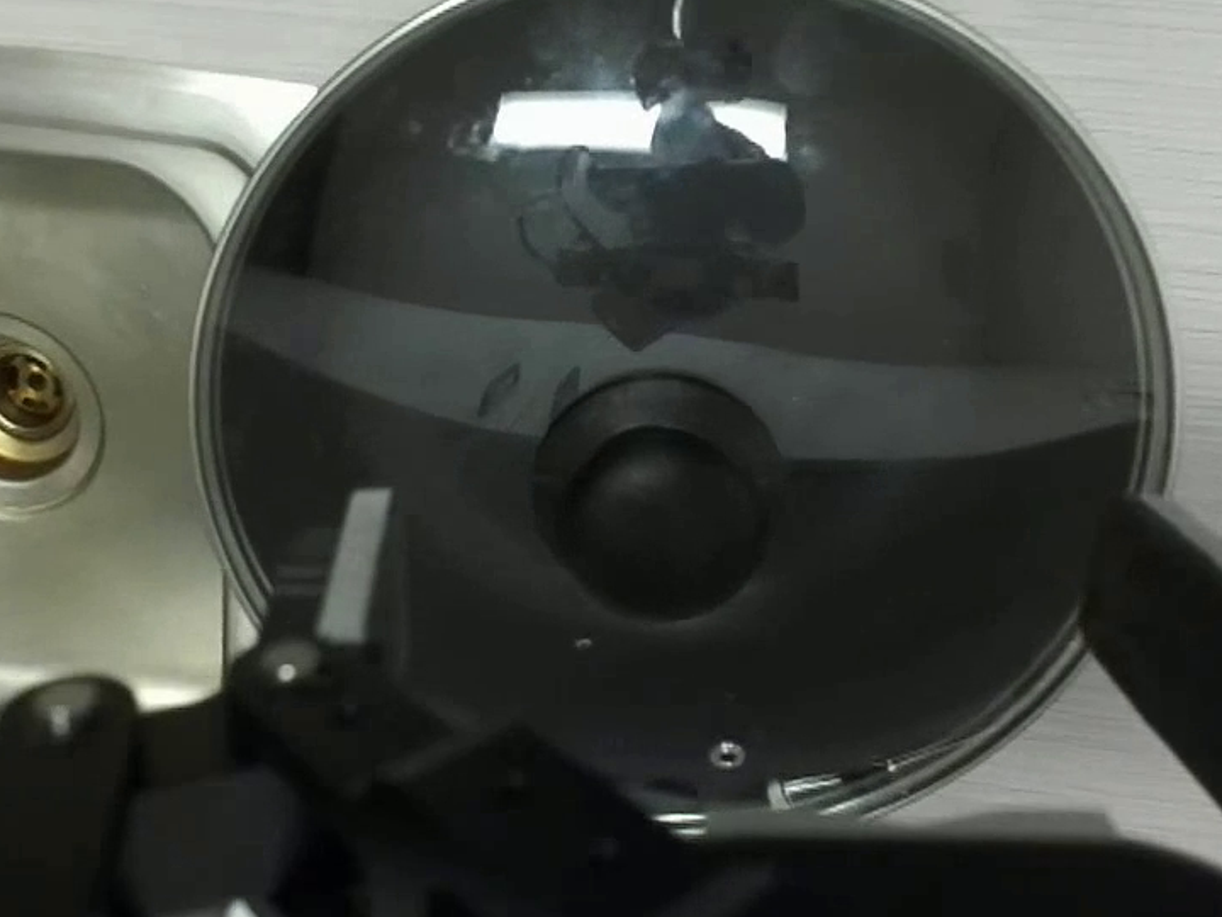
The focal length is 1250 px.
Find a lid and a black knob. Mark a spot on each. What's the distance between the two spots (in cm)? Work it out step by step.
Lid: at (684, 292), depth ~ 29.9 cm
Black knob: at (654, 454), depth ~ 27.8 cm
Gap in the image plane ~ 3.9 cm
Depth gap = 29.9 - 27.8 = 2.1 cm
Total distance = sqrt(gap in the image plane**2 + depth gap**2) = sqrt(3.9**2 + 2.1**2) = 4.4 cm
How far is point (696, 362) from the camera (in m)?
0.302
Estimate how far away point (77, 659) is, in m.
0.708
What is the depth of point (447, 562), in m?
0.333
